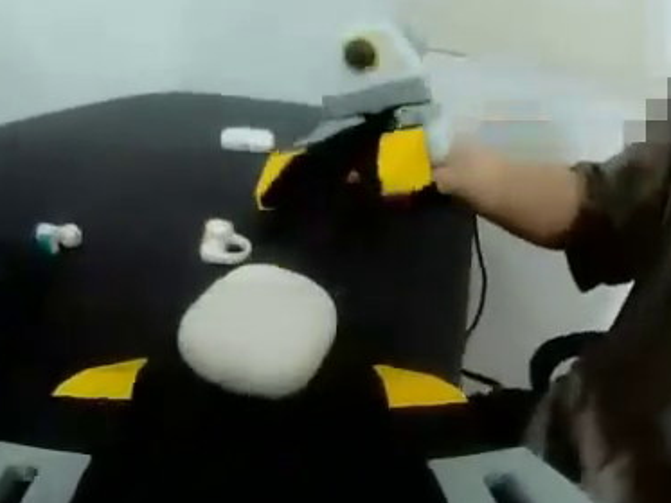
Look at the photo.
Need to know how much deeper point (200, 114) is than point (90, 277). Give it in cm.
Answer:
~40.7 cm
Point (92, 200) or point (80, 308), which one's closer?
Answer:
point (80, 308)
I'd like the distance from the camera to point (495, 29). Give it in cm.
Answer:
~60.4 cm
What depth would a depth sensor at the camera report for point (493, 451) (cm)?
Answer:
~7.2 cm
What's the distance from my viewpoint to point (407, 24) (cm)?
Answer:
~65.1 cm
